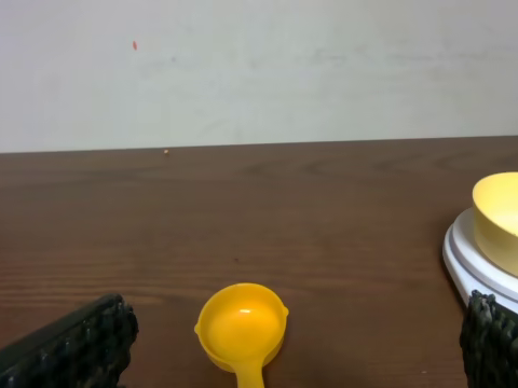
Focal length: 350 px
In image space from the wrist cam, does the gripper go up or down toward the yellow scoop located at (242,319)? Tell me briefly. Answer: Camera frame says down.
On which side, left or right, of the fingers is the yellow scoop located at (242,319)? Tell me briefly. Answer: Left.
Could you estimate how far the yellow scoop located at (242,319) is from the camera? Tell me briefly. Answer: 28.2 centimetres or so.
